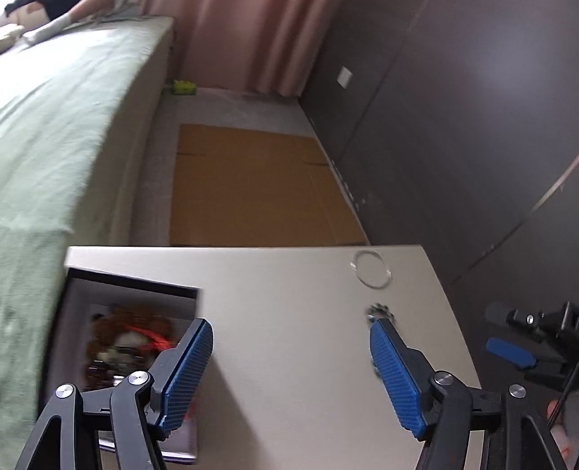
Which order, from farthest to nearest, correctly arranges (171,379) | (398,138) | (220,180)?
(220,180) > (398,138) > (171,379)

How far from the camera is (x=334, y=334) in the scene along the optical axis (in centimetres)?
24.6

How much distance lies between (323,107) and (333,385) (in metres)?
1.35

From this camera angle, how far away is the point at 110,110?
0.37m

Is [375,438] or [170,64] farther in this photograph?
[170,64]

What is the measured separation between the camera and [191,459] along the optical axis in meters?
0.10

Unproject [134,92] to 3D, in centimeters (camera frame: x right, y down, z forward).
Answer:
(-34.6, -32.5, 49.2)

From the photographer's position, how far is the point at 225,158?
41.08 inches

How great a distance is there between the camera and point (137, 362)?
151 millimetres

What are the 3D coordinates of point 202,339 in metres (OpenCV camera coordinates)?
(-0.034, 0.040, 0.098)

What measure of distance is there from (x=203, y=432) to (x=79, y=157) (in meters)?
0.36

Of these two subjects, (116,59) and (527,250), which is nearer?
(527,250)

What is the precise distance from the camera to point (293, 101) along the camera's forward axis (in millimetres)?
1594

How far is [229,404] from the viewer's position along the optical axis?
178 millimetres

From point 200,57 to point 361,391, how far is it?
5.016 ft

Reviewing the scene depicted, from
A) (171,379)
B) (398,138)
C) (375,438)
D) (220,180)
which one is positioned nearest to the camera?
(171,379)

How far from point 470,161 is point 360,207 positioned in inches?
19.83

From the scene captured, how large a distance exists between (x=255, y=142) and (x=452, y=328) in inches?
42.65

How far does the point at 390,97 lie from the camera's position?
0.86 metres

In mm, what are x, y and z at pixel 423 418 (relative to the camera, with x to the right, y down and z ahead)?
(38, 51, 58)

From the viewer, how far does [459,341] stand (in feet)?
0.92

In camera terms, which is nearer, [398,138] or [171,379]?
[171,379]

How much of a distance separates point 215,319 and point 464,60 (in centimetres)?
86.9
